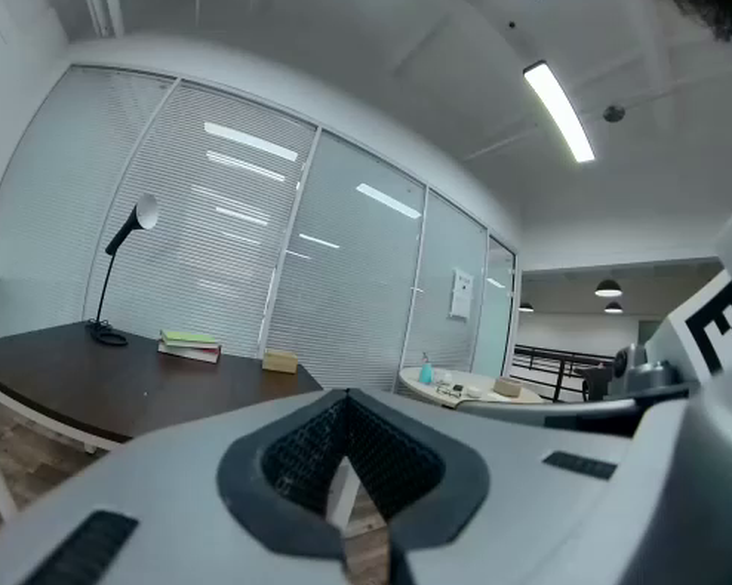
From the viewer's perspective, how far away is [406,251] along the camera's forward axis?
1.807 meters

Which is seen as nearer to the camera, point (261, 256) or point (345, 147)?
point (261, 256)

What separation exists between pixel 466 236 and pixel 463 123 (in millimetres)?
1589

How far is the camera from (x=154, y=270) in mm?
888

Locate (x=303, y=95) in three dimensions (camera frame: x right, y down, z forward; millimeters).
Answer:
(-450, -1500, 1308)

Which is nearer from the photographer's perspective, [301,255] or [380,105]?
[301,255]

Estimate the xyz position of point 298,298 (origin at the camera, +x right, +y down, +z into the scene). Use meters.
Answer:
(-0.415, 0.038, 1.339)

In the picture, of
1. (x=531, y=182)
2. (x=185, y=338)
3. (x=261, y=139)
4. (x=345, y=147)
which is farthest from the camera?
(x=531, y=182)

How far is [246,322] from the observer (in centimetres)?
117.6

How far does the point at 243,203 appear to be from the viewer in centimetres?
114.1

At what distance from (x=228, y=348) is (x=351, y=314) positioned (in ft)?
2.673

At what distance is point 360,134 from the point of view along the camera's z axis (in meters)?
1.594

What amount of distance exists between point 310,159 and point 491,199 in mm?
2494

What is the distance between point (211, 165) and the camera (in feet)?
3.333

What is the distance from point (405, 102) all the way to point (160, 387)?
2.854 meters

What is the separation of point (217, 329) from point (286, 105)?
1.581 metres

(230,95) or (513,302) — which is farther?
(513,302)

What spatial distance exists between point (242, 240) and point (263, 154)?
1.917 feet

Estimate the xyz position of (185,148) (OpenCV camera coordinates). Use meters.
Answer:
(-1.039, -0.843, 0.922)

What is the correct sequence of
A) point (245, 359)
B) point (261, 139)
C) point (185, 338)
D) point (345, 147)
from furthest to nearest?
1. point (345, 147)
2. point (261, 139)
3. point (245, 359)
4. point (185, 338)

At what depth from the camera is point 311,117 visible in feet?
4.384

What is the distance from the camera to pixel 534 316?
3.430 metres

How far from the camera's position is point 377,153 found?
1634 mm
